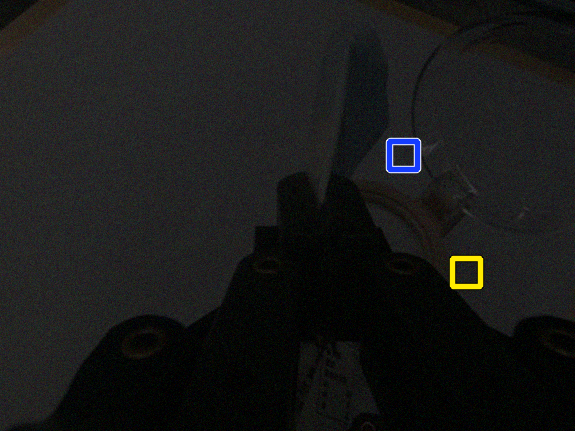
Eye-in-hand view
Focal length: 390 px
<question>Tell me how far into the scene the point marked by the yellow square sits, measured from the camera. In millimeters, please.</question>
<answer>around 270 millimetres</answer>
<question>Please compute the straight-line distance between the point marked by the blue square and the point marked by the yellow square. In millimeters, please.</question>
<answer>around 100 millimetres</answer>
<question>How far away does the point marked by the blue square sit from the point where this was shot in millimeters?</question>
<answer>around 307 millimetres</answer>
